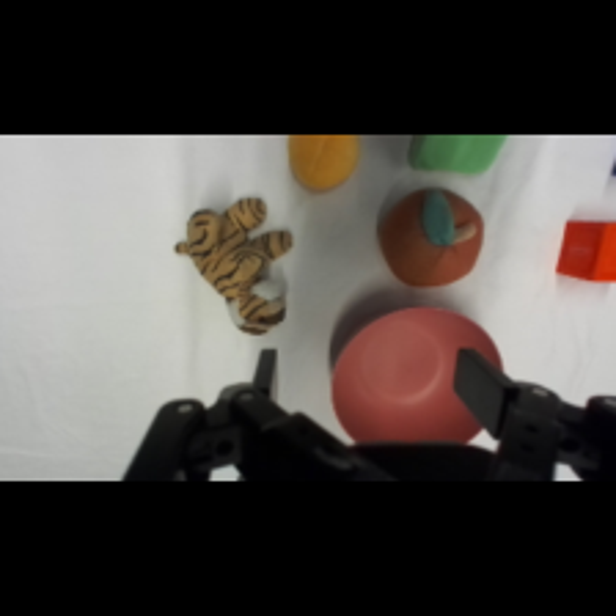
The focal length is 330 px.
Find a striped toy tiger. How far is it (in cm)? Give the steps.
Position in the image: (237, 262)
Endpoints: (207, 209), (285, 305)
Apparent span = √((285 - 207)² + (305 - 209)²) = 124 px
True span ≈ 11.6 cm
Depth = focal length × true span / apparent span = 330 × 11.6 / 124 = 30.9 cm
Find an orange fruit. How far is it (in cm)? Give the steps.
Position in the image: (323, 160)
Endpoints: (290, 163), (356, 163)
Apparent span = 356 - 290 = 66 px
True span ≈ 6.0 cm
Depth = focal length × true span / apparent span = 330 × 6.0 / 66 = 30.0 cm
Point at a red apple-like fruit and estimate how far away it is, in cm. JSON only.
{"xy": [430, 237], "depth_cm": 29.3}
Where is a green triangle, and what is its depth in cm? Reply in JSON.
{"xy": [455, 152], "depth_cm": 31.1}
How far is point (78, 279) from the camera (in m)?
0.38
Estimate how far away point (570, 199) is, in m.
0.35
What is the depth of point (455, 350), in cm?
38.5
